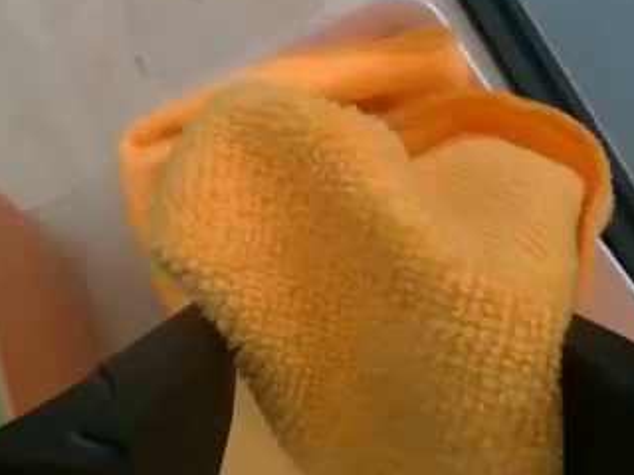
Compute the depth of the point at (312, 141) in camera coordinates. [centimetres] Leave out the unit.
8.8

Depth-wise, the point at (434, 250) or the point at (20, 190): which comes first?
point at (434, 250)

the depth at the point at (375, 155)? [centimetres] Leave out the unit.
8.9

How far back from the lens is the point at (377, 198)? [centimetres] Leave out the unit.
8.4

